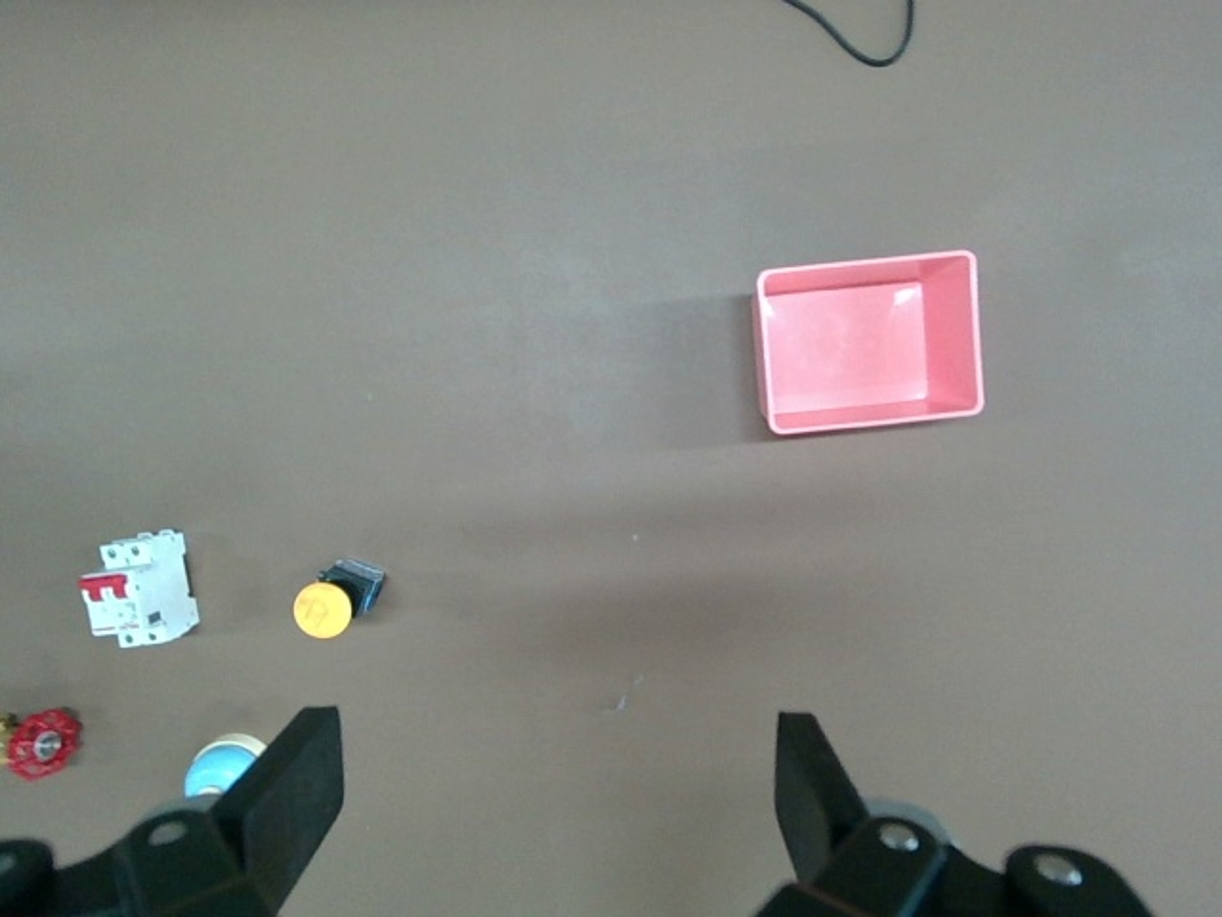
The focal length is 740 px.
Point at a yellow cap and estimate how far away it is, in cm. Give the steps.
Location: (325, 606)
Opposite edges: (294, 610), (352, 610)
Size in pixels = 352 − 294 = 58 px
Actual size ≈ 3.9 cm
Distance = focal length × actual size ÷ size in pixels = 740 × 3.9 ÷ 58 = 49.8 cm
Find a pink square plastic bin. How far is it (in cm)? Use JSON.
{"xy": [863, 342], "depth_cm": 55.7}
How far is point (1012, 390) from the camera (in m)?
0.560
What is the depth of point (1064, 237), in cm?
54.8
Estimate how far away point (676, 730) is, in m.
0.590
